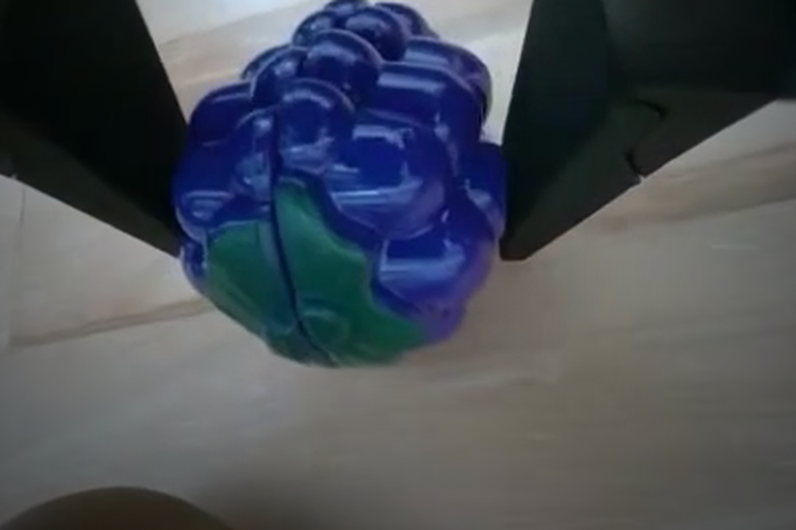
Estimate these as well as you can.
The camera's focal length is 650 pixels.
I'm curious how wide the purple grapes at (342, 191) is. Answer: It measures about 4.5 cm.
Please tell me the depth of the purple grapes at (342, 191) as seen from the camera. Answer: Around 8.0 cm.
